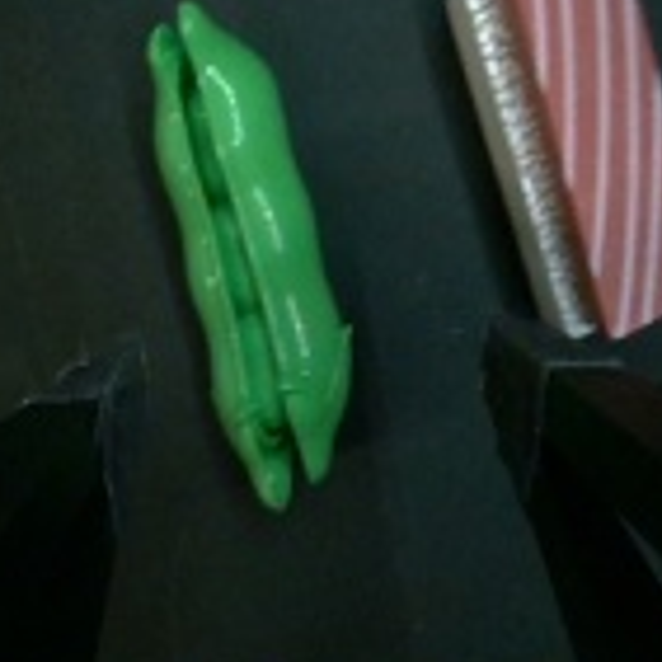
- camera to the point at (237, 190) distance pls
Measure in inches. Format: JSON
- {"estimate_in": 6.8}
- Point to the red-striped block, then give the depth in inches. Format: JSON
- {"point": [598, 96], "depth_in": 6.8}
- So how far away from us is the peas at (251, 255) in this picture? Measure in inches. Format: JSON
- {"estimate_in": 6.9}
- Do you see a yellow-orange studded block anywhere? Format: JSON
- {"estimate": false}
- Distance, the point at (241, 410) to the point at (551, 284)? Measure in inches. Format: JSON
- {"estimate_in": 3.2}
